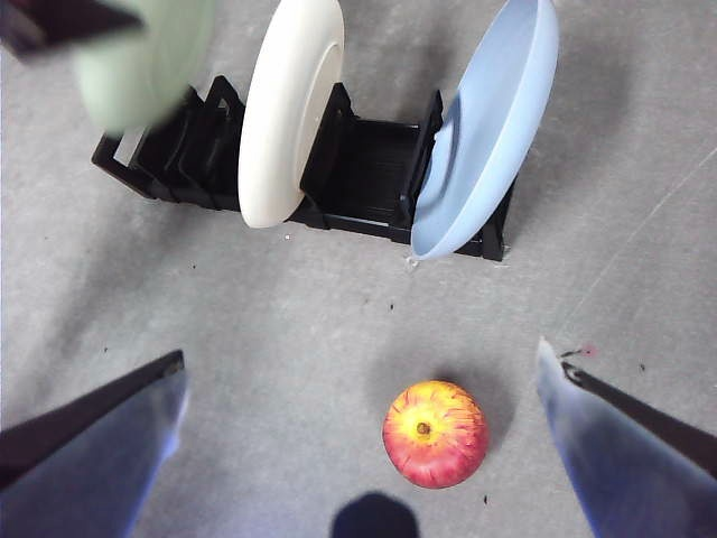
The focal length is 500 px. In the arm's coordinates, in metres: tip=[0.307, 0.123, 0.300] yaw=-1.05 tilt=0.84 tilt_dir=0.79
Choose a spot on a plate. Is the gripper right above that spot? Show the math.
Plate: at (299, 62)
Going straight down, the gripper lands at: (468, 452)
Error right in the image ~ -0.074 m
Error up in the image ~ 0.225 m
Image right, in the arm's axes = (cos(yaw), sin(yaw)) = (cos(-1.05), sin(-1.05)) = (0.498, -0.867)
Image up, in the arm's axes = (-sin(yaw), cos(yaw)) = (0.867, 0.498)
Move = error right * image right + error up * image up = -0.074 * (0.498, -0.867) + 0.225 * (0.867, 0.498) = (0.158, 0.176) m
Target = tip + move = (0.307, 0.123) + (0.158, 0.176) = (0.465, 0.299) m
Distance to move = sqrt(0.158**2 + 0.176**2) = 0.237 m
Lined up (within 0.02 m)? 0.237 >= 0.02, so no
